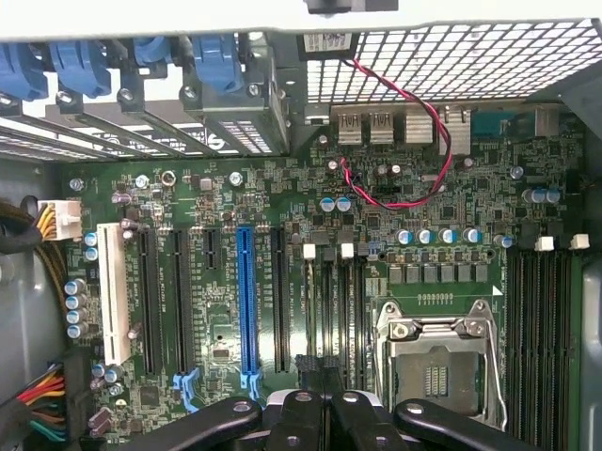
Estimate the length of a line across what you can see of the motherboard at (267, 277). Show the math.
Physical size ≈ 32.1 cm
Edges: (72, 279), (580, 276)
Size in pixels = √((580 - 72)² + (279 - 276)²) = 508 px
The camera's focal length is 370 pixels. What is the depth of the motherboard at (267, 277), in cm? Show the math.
Distance from the camera = focal length · physical size / size in pixels = 370 · 32.1 / 508 = 23.4 cm
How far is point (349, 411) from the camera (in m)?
0.092
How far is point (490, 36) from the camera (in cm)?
11.6
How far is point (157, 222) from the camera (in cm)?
23.1
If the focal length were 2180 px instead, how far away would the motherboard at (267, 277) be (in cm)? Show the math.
Distance from the camera = focal length · physical size / size in pixels = 2180 · 32.1 / 508 = 137.8 cm
